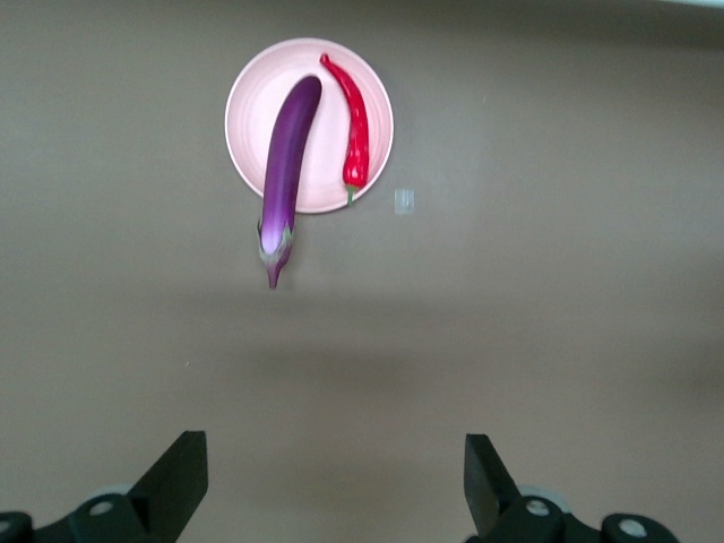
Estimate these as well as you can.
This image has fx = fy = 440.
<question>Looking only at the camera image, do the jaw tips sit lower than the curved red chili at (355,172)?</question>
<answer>yes</answer>
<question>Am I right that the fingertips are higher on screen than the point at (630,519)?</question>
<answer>yes</answer>
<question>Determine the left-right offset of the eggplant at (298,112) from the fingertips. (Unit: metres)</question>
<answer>0.067 m to the left</answer>
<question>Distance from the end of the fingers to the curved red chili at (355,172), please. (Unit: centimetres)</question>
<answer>39.9 cm</answer>
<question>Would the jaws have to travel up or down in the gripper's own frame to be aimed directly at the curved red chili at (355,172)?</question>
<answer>up</answer>
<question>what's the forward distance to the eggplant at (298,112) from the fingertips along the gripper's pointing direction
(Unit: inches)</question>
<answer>13.8 in</answer>
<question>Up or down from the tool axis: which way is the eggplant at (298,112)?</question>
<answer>up</answer>
